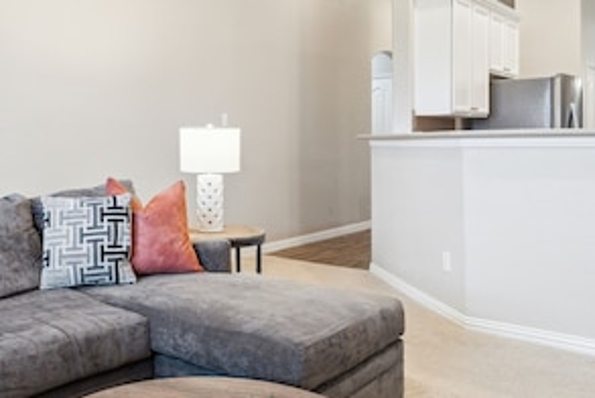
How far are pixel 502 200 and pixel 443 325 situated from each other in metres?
0.81

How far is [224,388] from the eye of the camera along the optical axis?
172 centimetres

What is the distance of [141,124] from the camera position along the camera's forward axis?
177 inches

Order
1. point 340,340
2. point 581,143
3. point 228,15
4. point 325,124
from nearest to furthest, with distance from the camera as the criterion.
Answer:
point 340,340, point 581,143, point 228,15, point 325,124

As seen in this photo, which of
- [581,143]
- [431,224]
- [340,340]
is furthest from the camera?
[431,224]

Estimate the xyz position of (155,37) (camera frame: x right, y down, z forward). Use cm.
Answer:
(-107, -122, 457)

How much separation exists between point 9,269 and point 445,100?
13.0 ft

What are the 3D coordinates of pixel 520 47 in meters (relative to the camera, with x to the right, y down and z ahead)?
(2.53, -1.80, 8.04)

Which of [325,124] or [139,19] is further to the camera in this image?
[325,124]

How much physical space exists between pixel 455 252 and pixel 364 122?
366 cm

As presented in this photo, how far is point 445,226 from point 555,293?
0.73 meters

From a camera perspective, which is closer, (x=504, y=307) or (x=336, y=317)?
(x=336, y=317)

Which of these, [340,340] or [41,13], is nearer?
[340,340]

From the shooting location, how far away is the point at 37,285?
2.59 meters

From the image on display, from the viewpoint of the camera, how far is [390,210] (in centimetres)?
493

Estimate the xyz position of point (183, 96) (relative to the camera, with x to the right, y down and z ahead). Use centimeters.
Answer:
(-90, -81, 488)

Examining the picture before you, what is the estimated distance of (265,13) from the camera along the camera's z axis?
228 inches

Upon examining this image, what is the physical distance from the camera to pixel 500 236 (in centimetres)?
382

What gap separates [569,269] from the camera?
3616 millimetres

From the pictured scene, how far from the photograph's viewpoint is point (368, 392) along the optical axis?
2443 mm

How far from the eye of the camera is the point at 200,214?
394 centimetres

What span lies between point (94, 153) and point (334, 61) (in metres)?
3.47

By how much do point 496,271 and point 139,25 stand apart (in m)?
2.83
